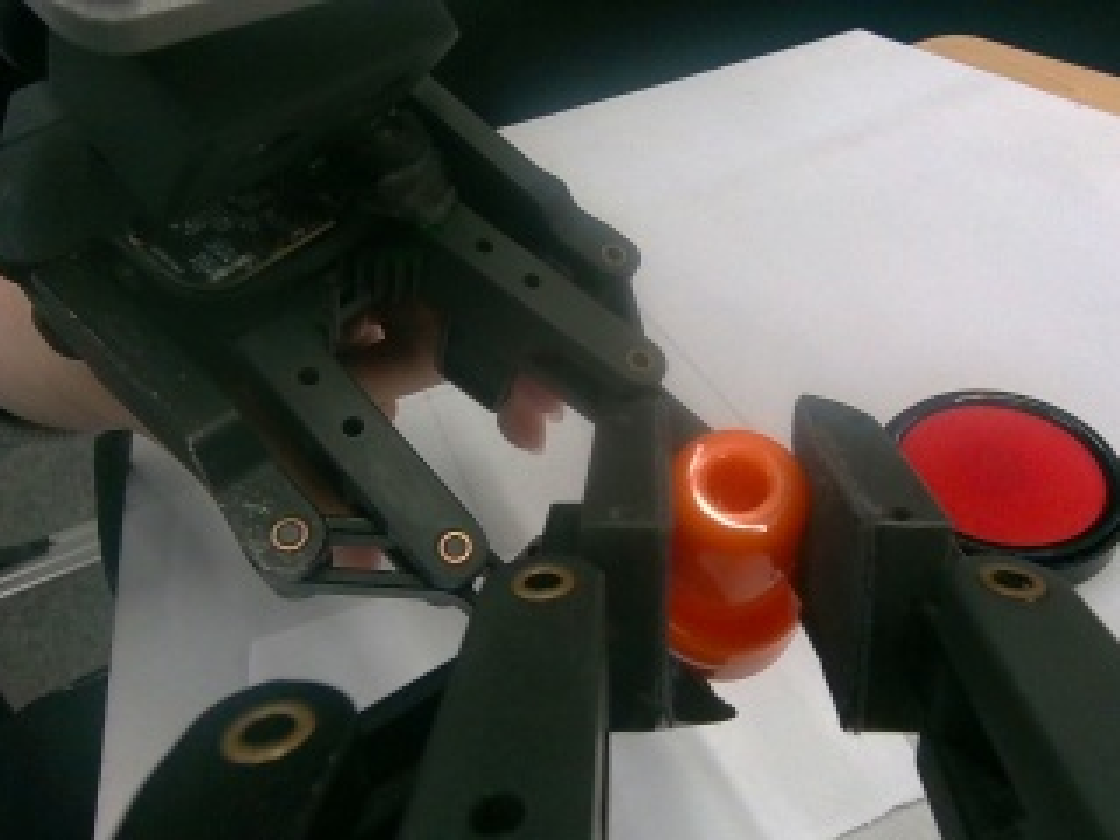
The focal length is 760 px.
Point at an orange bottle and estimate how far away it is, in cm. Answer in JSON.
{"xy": [740, 488], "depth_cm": 9.5}
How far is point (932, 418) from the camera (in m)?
0.23
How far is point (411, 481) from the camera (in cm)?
11.0
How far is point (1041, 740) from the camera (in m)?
0.05
